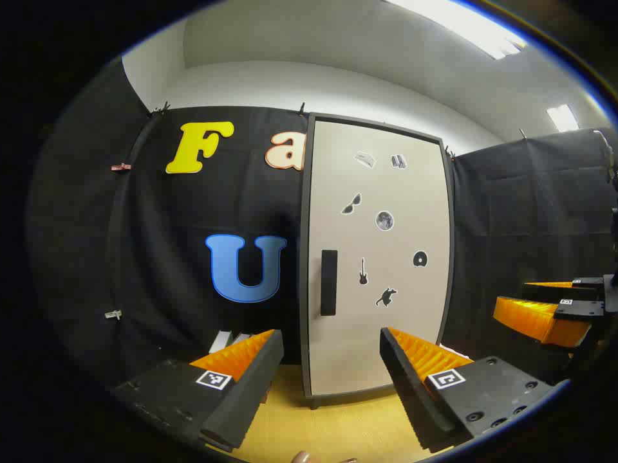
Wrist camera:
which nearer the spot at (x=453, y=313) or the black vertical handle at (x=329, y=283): The black vertical handle at (x=329, y=283)
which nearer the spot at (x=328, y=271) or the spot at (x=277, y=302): The spot at (x=328, y=271)
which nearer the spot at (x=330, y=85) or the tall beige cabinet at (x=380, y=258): The tall beige cabinet at (x=380, y=258)
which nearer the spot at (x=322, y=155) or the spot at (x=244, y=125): The spot at (x=322, y=155)
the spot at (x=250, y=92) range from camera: 90.9 centimetres
